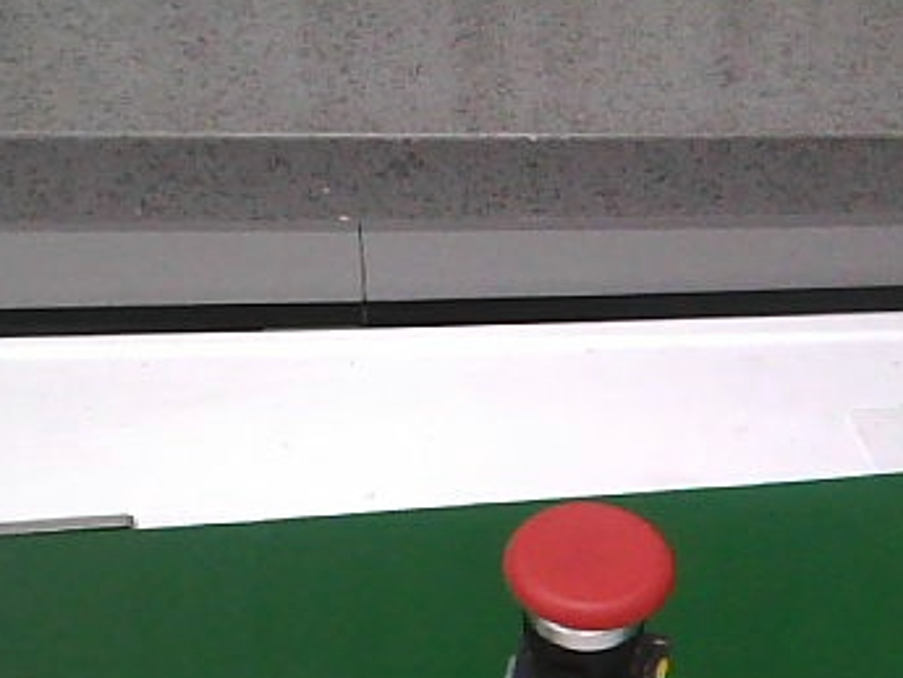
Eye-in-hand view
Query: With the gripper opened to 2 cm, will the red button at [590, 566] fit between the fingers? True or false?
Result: False
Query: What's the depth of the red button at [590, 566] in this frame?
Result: 0.293 m
